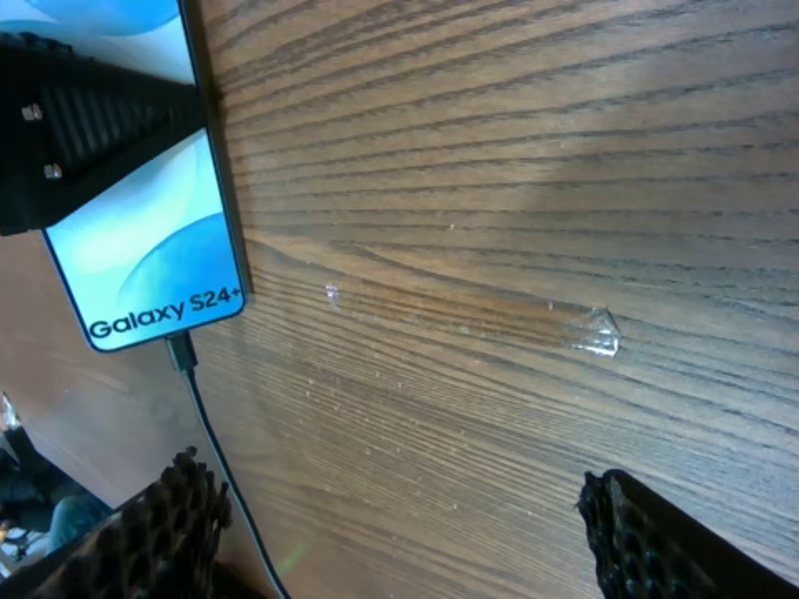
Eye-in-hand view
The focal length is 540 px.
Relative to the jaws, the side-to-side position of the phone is 4.9 inches to the left.
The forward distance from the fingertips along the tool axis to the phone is 6.4 inches.
